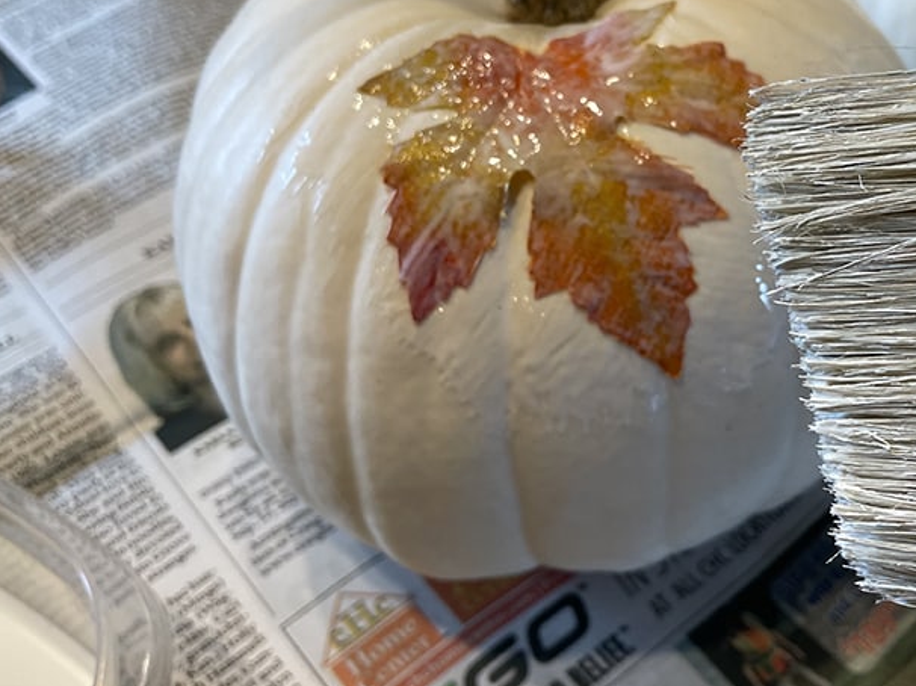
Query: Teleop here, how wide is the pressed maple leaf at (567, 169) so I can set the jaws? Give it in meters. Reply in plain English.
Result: Width-wise, the pressed maple leaf at (567, 169) comes in at 0.062 metres.
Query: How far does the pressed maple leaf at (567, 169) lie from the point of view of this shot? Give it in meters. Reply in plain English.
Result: In camera coordinates, the pressed maple leaf at (567, 169) has a depth of 0.279 metres.
